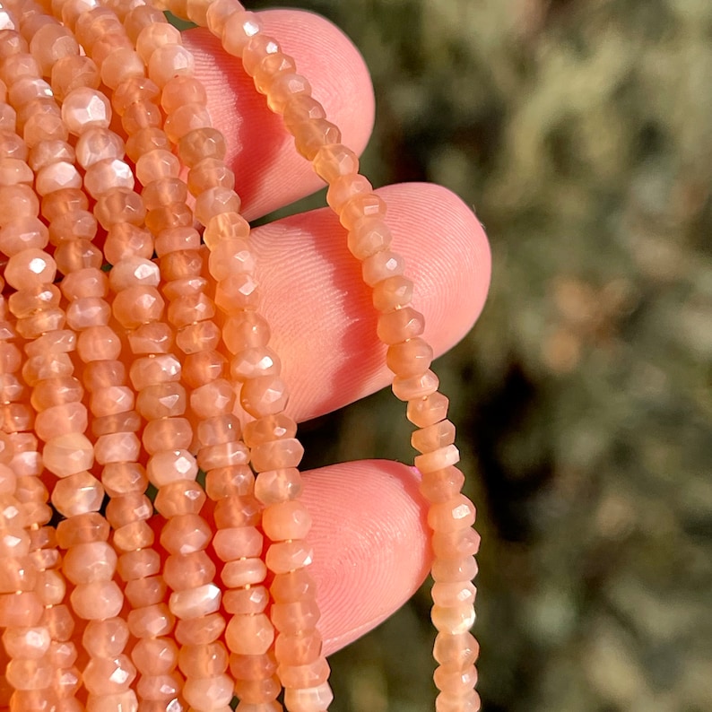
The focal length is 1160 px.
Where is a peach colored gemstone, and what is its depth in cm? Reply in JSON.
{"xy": [97, 600], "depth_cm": 9.3}
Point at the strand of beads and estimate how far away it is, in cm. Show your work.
Position in the image: (91, 347)
Endpoints: (37, 8), (107, 697)
Size in the image = √((107 − 37)² + (697 − 8)²) = 693 px
True size ≈ 5.6 cm
Depth = focal length × true size / size in the image = 1160 × 5.6 / 693 = 9.4 cm
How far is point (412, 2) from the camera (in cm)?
13.2
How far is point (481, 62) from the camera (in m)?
0.13
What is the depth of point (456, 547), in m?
0.10
